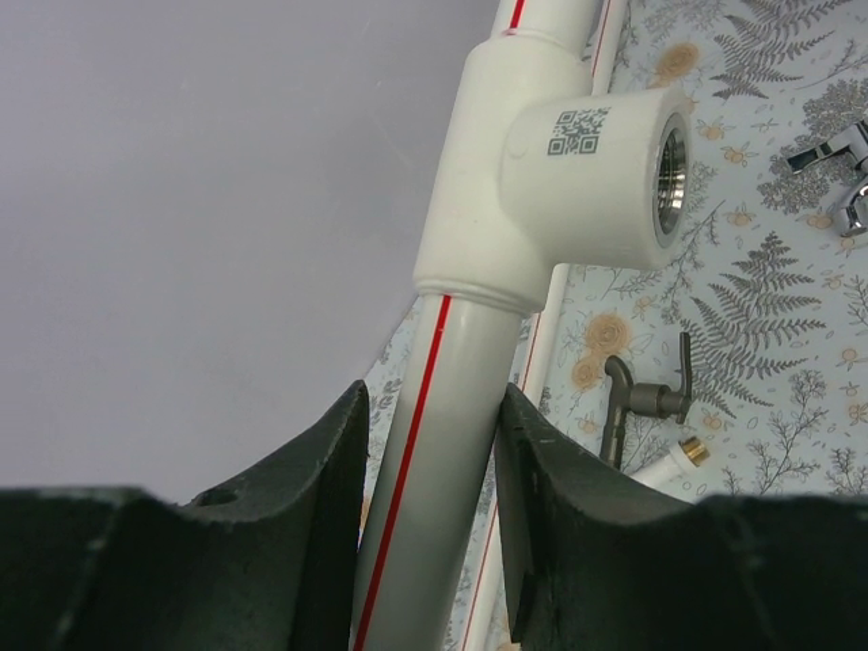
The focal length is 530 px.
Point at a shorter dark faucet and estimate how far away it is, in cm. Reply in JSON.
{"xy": [655, 400], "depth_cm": 44.0}
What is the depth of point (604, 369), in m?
0.50
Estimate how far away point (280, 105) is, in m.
0.47
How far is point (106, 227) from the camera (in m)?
0.44
